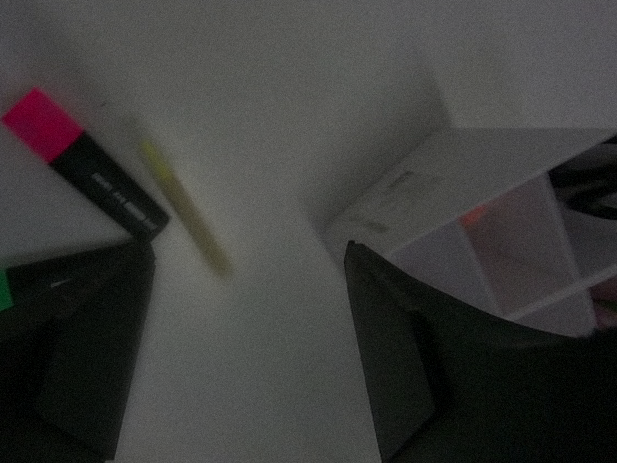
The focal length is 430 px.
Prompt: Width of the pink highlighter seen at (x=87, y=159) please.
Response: 26 millimetres.

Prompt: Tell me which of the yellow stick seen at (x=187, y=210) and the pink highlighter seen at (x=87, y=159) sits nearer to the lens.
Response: The pink highlighter.

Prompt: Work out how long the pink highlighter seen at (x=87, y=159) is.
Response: 102 millimetres.

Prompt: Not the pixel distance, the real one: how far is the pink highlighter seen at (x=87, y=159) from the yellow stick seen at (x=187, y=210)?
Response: 69 millimetres.

